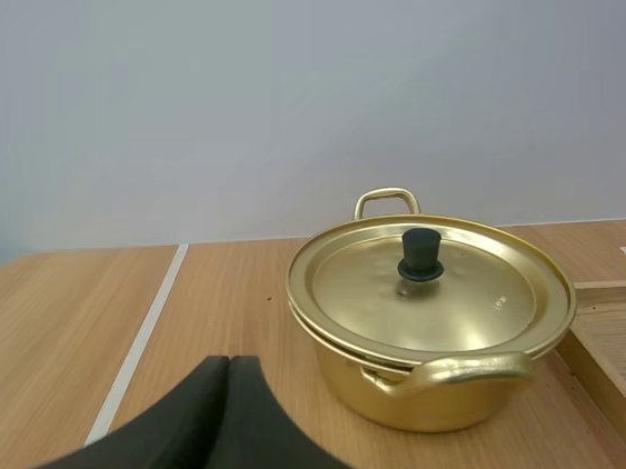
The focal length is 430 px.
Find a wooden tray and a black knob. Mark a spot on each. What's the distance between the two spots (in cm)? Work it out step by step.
Wooden tray: at (593, 349), depth ≈ 27.0 cm
Black knob: at (419, 266), depth ≈ 26.0 cm
Difference in the image plane ≈ 12.5 cm
Depth difference = 27.0 − 26.0 = 1.0 cm
Distance = √(difference in the image plane² + depth difference²) = √(12.5² + 1.0²) = 12.5 cm
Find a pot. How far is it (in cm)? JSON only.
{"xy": [429, 313], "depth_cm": 24.0}
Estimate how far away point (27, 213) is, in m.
0.485
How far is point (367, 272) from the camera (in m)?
0.283
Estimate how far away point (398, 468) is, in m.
0.239
